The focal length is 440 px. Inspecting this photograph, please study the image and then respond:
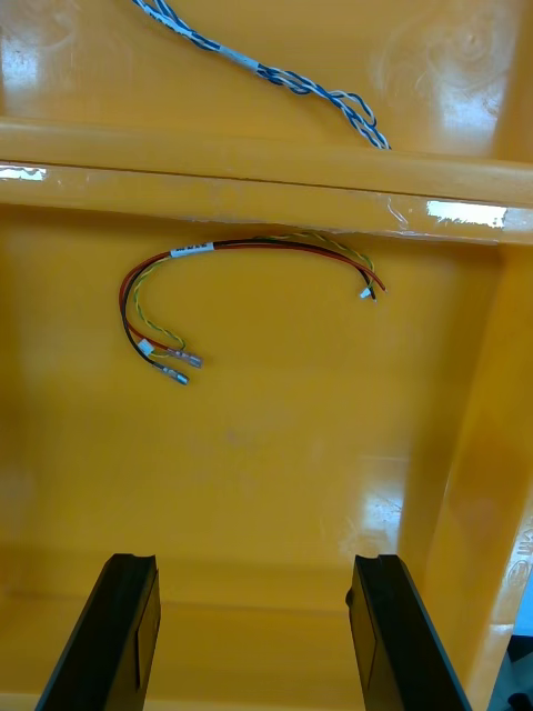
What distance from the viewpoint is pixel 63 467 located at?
28.2cm

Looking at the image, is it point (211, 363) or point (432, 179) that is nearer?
point (432, 179)

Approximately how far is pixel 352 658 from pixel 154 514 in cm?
16.2

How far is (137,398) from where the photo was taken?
0.267 meters

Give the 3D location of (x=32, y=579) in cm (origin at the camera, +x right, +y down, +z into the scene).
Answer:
(-16.0, 16.0, 31.0)

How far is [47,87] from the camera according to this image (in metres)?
0.216

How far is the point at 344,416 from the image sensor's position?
0.886ft

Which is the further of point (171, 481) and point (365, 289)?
point (171, 481)

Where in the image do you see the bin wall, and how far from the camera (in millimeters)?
(268,168), 168 millimeters

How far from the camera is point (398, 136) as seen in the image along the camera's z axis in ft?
0.731

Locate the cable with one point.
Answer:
(193, 250)

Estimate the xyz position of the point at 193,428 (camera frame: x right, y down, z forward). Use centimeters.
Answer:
(-3.9, 4.5, 27.3)

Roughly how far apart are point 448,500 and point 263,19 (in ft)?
0.965

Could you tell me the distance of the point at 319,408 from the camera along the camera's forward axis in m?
0.268

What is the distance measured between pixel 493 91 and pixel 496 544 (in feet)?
0.785

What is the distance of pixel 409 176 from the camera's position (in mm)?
169

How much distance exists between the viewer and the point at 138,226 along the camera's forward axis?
0.235 m

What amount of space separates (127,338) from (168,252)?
0.056 m

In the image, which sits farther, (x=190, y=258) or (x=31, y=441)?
(x=31, y=441)
